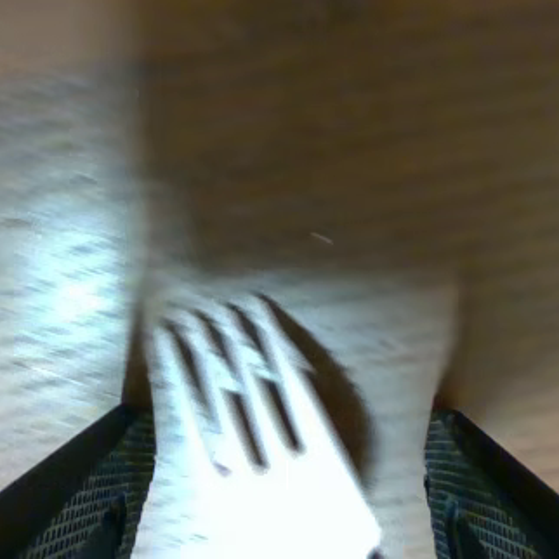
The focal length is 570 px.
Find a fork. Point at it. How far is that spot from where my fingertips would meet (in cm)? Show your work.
Where the fingertips would meet: pixel (285, 450), depth ≈ 9.5 cm
Fork: pixel (282, 499), depth ≈ 10.1 cm
Forward = object depth − fingertip depth = 10.1 − 9.5 = 0.6 cm
Right of the fingertips ≈ -0.1 cm
Down from the fingertips ≈ 1.1 cm
Total distance = √(forward² + right² + down²) = √(0.6² + (-0.1)² + 1.1²) = 1.3 cm
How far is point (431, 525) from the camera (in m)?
0.104
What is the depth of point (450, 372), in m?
0.090
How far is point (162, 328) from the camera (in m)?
0.087
